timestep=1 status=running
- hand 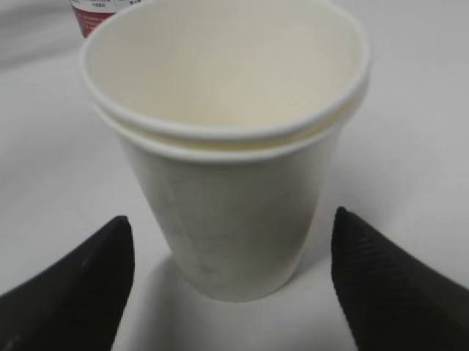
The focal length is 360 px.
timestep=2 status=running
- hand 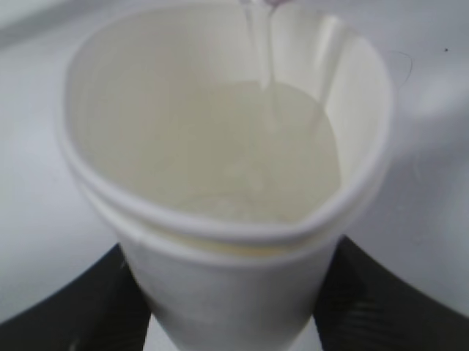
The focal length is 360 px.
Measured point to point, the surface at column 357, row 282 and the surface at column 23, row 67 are 36.3 cm apart.
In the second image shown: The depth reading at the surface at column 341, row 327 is 8.7 cm.
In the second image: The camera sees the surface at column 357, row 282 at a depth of 7.9 cm.
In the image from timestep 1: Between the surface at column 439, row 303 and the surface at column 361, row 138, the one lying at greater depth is the surface at column 361, row 138.
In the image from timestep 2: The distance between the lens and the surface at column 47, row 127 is 28.0 cm.
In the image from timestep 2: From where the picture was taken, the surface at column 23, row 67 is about 34.0 cm away.
